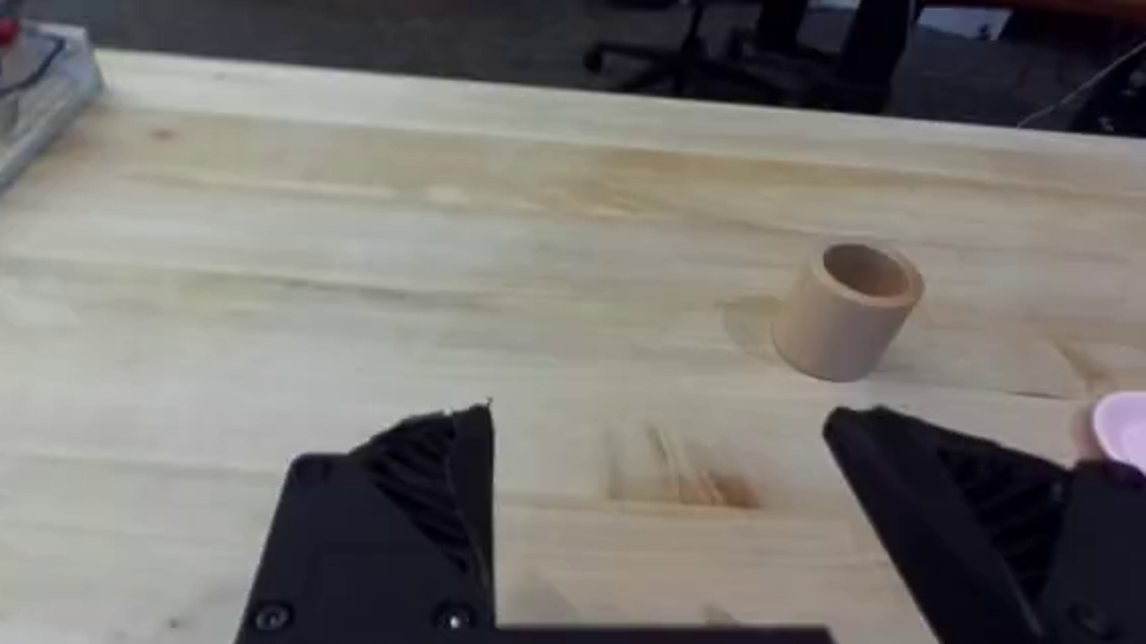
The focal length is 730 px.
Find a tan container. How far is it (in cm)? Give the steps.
Location: (826, 308)
Opposite edges: (804, 372), (884, 250)
Span in the image = sqrt((884 - 804)^2 + (372 - 250)^2) = 146 px
True span: about 7.7 cm
Distance from the camera = focal length * true span / span in the image = 730 * 7.7 / 146 = 38.5 cm
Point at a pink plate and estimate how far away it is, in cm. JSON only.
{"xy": [1120, 409], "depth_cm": 39.4}
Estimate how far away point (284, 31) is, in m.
2.65
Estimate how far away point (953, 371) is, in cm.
41.9
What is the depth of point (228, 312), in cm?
41.0
